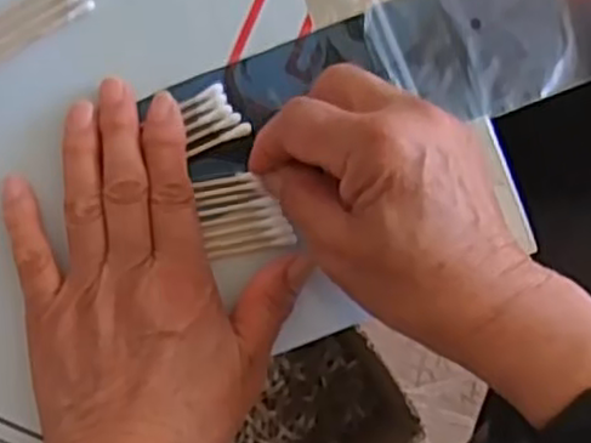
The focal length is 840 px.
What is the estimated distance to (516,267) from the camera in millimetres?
302

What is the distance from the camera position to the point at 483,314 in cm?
29.1

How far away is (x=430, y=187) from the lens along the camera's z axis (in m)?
0.29

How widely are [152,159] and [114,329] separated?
0.238 ft

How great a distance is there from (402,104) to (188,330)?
0.385 ft

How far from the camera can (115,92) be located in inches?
13.79

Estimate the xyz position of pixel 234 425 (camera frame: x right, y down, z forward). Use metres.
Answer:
(-0.024, 0.081, 0.326)

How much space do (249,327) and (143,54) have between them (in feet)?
0.42

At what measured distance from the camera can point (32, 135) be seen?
0.36 m

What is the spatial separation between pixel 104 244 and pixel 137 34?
95 mm

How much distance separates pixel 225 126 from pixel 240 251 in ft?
0.18

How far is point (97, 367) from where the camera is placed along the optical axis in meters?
0.32

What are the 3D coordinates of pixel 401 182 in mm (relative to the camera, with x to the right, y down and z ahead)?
(36, -13, 293)

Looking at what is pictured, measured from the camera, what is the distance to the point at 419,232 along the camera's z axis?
0.29m

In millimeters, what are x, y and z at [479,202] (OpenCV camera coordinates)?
(66, -6, 310)

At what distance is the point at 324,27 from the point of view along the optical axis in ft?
1.23

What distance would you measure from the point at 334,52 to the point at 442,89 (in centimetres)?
5.0

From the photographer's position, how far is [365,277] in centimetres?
30.2
